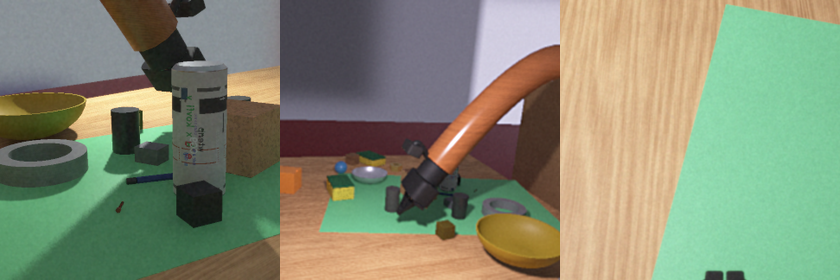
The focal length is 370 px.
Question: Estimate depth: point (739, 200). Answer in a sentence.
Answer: The camera is 0.180 metres from point (739, 200).

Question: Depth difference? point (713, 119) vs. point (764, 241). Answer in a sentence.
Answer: Point (713, 119) is farther by 0.031 metres.

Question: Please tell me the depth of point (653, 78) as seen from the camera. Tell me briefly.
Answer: Close to 0.215 metres.

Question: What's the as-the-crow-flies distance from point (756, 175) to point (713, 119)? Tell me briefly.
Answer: 0.040 metres

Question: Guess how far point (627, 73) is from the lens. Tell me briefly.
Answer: Depth: 0.217 metres.

